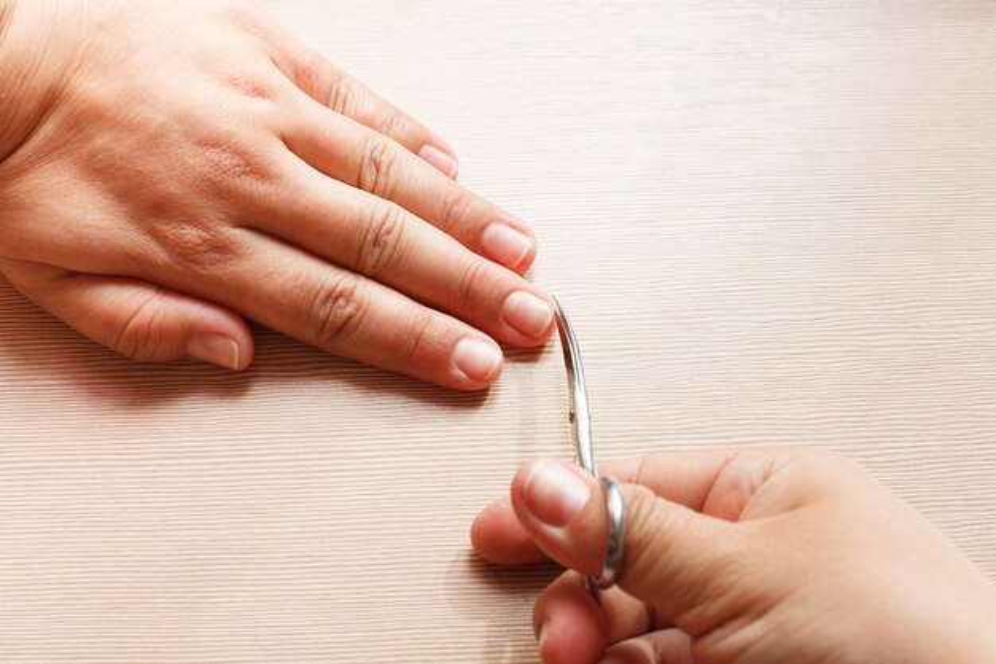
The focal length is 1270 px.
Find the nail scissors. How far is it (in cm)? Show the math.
Location: (589, 454)
Opposite edges: (554, 298), (614, 581)
Apparent span = √((614 − 554)² + (581 − 298)²) = 289 px
Actual span ≈ 8.4 cm
Depth = focal length × actual span / apparent span = 1270 × 8.4 / 289 = 36.9 cm
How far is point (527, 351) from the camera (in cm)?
41.4
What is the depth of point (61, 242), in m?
0.394
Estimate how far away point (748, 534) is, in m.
0.315
